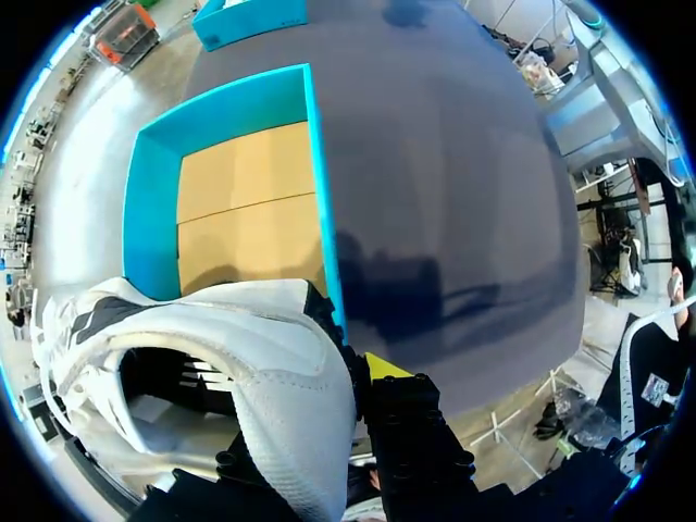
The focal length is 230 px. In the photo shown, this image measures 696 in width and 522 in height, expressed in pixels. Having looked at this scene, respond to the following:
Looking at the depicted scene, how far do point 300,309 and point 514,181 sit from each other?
0.491 m

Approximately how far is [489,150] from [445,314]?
0.341 metres

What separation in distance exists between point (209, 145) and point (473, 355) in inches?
25.05

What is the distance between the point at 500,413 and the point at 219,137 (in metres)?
2.091

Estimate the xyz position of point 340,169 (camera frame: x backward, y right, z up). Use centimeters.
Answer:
(-35.3, -0.9, 15.9)

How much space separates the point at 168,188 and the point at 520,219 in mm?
678

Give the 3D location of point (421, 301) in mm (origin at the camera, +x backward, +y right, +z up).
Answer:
(-355, 121, -57)

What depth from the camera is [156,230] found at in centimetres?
28.2

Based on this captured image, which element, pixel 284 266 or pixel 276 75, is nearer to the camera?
pixel 276 75

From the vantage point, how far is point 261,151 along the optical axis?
13.58 inches

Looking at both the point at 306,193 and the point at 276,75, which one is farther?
the point at 306,193

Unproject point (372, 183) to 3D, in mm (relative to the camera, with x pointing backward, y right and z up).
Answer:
(-354, 43, 134)

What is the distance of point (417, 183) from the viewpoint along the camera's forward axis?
355mm

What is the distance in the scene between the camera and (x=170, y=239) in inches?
12.68

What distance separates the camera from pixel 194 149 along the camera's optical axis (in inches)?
13.12

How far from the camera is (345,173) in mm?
353

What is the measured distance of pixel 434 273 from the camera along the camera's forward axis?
0.355m

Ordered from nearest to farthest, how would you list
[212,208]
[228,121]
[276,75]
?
[276,75] < [228,121] < [212,208]

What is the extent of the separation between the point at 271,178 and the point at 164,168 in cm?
21.6

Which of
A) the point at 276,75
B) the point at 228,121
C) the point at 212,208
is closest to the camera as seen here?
the point at 276,75

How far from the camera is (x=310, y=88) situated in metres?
0.211

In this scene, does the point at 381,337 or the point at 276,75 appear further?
the point at 381,337

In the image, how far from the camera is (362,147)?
35.4 cm
